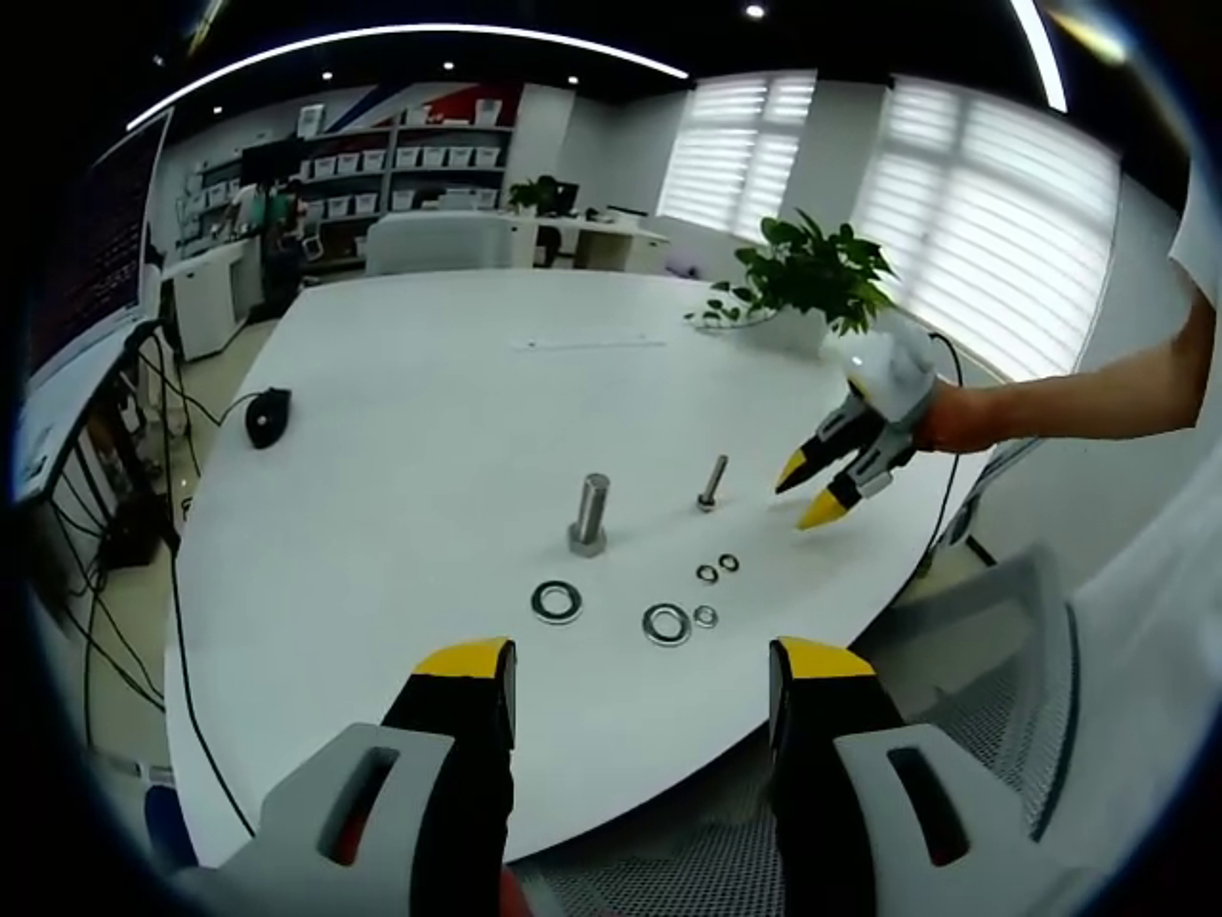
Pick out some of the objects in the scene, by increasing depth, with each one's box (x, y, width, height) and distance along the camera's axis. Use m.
large metal bolt: [567, 474, 42, 84], 0.311 m
white desk: [166, 271, 785, 593], 0.398 m
green potted plant: [699, 210, 195, 143], 0.829 m
white storage box: [355, 193, 23, 23], 2.772 m

